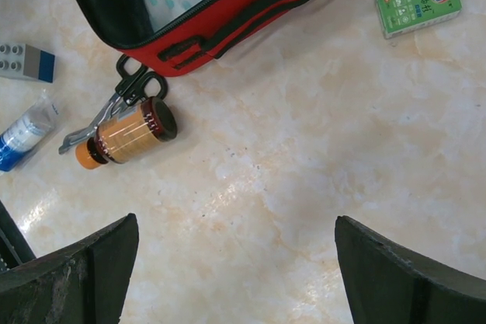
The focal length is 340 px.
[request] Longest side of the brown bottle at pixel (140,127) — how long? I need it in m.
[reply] About 0.104 metres
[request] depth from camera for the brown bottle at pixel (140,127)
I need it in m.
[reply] About 0.305 metres
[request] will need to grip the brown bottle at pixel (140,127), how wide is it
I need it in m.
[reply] About 0.041 metres
